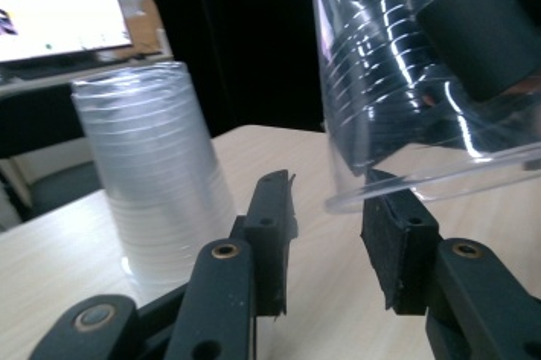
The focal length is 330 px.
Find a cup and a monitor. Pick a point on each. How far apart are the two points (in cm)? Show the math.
Cup: pixel (137, 104), depth ≈ 13.5 cm
Monitor: pixel (35, 29), depth ≈ 155.5 cm
Offset across the image ≈ 134.6 cm
Depth offset = 155.5 - 13.5 = 142.0 cm
Total distance = √(offset across the image² + depth offset²) = √(134.6² + 142.0²) = 195.7 cm
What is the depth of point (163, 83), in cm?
14.0
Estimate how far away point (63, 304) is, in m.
0.285
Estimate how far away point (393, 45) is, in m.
0.086
